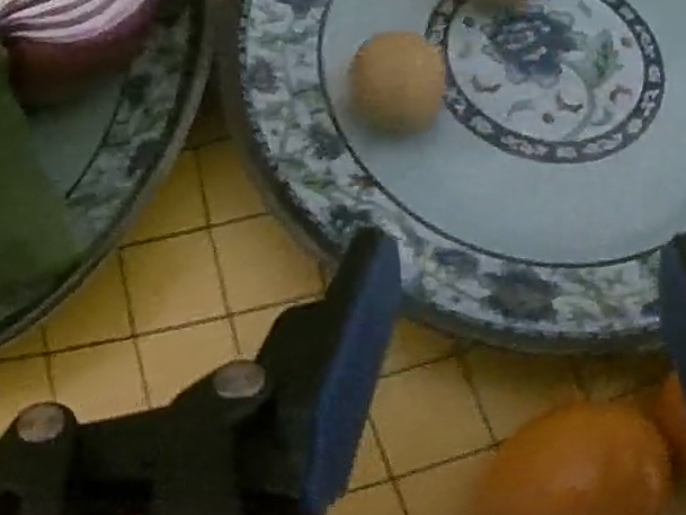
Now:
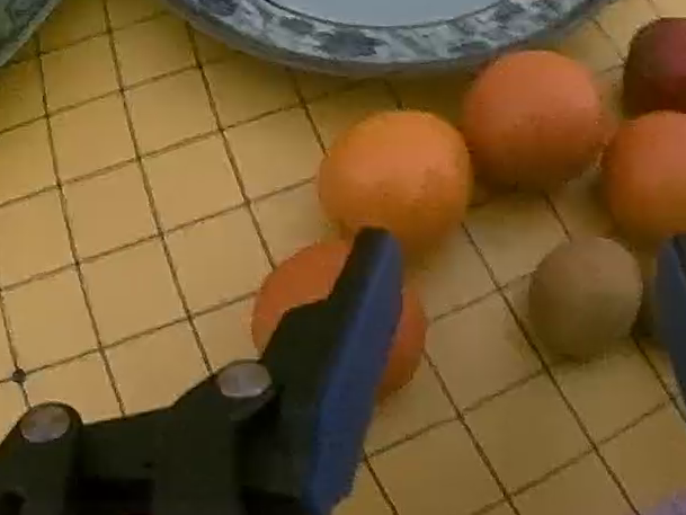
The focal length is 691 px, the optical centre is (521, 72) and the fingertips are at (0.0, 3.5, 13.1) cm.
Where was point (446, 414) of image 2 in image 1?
out of view
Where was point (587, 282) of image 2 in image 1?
out of view
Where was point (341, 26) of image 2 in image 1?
[510, 262]
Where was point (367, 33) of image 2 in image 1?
[542, 273]
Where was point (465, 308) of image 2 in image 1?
out of view
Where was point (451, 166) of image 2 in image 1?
[643, 470]
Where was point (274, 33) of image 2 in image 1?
[429, 276]
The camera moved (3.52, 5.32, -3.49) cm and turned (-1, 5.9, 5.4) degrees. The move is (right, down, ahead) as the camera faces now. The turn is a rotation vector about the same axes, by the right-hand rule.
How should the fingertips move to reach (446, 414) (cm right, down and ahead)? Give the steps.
Same point in image 1: out of view, so can't triangulate
Estimated depth ~ 14.0 cm
Right of the camera ~ -1.7 cm
Down from the camera ~ 7.6 cm
Offset = (right, down, depth) - fingertips = (-1.7, 7.6, 14.0) - (0.0, 3.5, 13.1) = (-1.7, 4.1, 0.9) cm
Between the fingers? no
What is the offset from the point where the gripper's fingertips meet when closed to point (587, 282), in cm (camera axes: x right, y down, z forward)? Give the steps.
Same point in image 1: out of view, so can't triangulate
Estimated depth ~ 14.4 cm
Right of the camera = (x - centre x) * depth / focal length = (587 - 521) * 14.4 / 691 = 1.4 cm
Down from the camera = (y - centre y) * depth / focal length = (282 - 72) * 14.4 / 691 = 4.4 cm
Offset = (right, down, depth) - fingertips = (1.4, 4.4, 14.4) - (0.0, 3.5, 13.1) = (1.4, 0.9, 1.3) cm
Between the fingers? maybe
